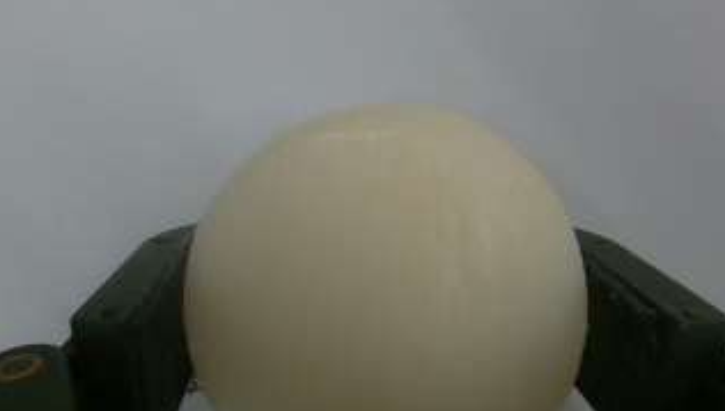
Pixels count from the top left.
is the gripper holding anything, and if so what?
yes, a cream-colored ball
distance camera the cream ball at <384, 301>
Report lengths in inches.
Looks like 2.7 inches.
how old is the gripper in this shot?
Can't tell the gripper's age from the photo.
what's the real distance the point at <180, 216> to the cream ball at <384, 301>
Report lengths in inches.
That's roughly 2.3 inches.
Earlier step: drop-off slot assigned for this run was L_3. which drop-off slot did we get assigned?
L_3
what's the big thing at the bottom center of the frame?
a smooth cream ball
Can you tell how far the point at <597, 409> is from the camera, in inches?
The point at <597, 409> sits about 3.1 inches away.
